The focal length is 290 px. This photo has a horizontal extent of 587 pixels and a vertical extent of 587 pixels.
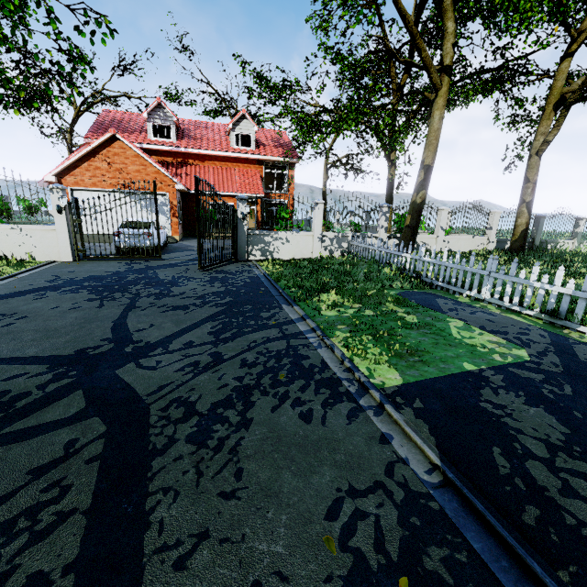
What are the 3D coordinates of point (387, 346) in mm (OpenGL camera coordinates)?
(1483, -832, -4629)

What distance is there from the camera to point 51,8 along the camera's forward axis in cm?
461

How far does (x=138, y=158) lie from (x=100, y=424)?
18069mm

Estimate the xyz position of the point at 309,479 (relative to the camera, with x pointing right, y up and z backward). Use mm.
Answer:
(125, -1445, -2283)

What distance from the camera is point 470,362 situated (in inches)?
162

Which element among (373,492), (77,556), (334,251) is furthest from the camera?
(334,251)

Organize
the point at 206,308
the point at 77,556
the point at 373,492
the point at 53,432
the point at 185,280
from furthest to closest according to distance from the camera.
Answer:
1. the point at 185,280
2. the point at 206,308
3. the point at 53,432
4. the point at 373,492
5. the point at 77,556

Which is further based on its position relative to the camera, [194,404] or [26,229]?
[26,229]

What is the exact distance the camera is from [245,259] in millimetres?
12344

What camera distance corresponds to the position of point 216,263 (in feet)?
35.0

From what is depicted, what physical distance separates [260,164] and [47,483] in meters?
25.2

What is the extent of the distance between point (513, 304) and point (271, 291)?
5.52 meters

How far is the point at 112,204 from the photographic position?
17.1m

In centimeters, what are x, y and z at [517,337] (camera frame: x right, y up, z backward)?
(380, -74, -497)

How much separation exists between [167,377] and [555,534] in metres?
3.70

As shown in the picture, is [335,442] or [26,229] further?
[26,229]

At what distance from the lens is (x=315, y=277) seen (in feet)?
29.8

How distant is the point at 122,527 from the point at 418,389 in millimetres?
3084

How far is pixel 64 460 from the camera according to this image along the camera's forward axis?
234cm

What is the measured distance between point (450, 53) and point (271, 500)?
15.8m

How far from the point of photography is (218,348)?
4391 mm

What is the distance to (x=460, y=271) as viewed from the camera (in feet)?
25.1

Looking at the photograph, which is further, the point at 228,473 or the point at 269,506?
the point at 228,473
